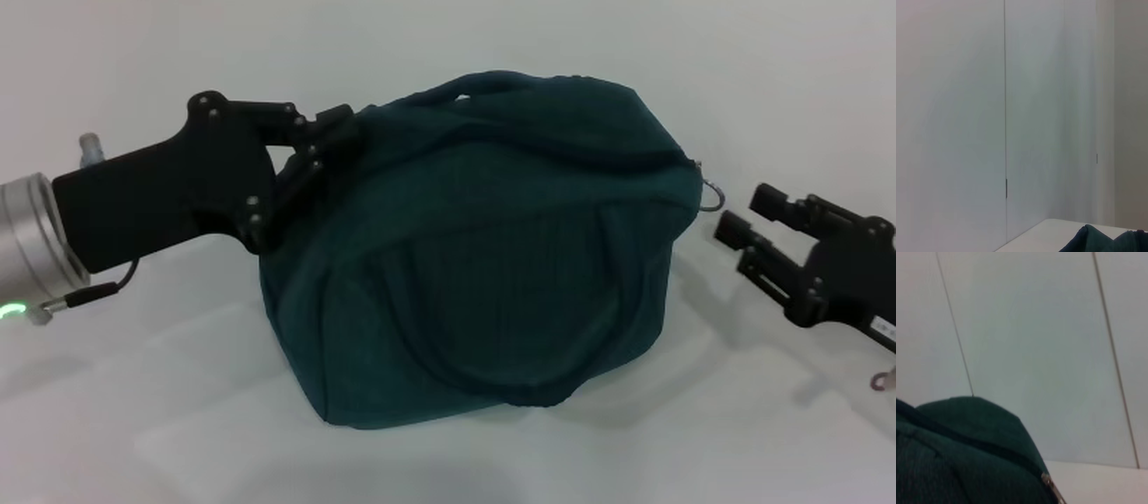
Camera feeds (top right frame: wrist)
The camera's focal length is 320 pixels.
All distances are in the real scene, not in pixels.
est. distance the spot at x=1004, y=237 to the spot at x=971, y=209: 0.15 metres
the pale panelled wall near x=1004, y=105 to the spot at x=1139, y=112 dist: 1.14 metres
dist the spot at x=1074, y=189 to the spot at x=948, y=48: 0.75 metres
nearest to cam (the pale panelled wall near x=1004, y=105|the spot at x=1139, y=112): the pale panelled wall near x=1004, y=105
